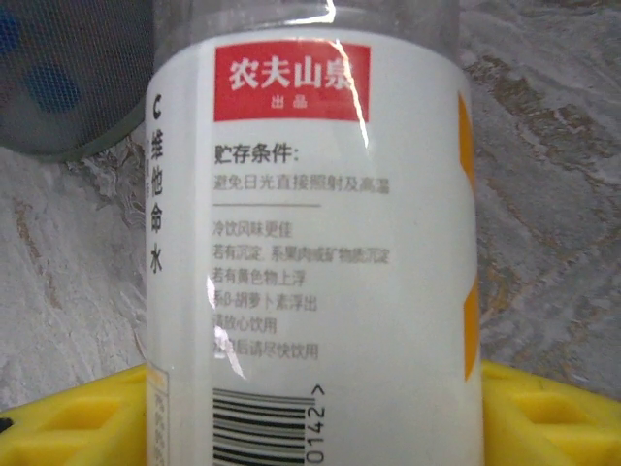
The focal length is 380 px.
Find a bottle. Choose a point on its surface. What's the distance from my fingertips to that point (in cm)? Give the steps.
Where the fingertips would meet: at (316, 376), depth ≈ 9.3 cm
Bottle: at (310, 244), depth ≈ 5.6 cm
Forward = object depth - fingertip depth = 5.6 - 9.3 = -3.7 cm
Right of the fingertips ≈ -0.1 cm
Down from the fingertips ≈ -3.4 cm
Straight-line distance = √(forward² + right² + down²) = √((-3.7)² + (-0.1)² + (-3.4)²) = 5.0 cm
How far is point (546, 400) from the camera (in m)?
0.071
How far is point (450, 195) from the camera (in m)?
0.063
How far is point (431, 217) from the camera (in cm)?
6.0
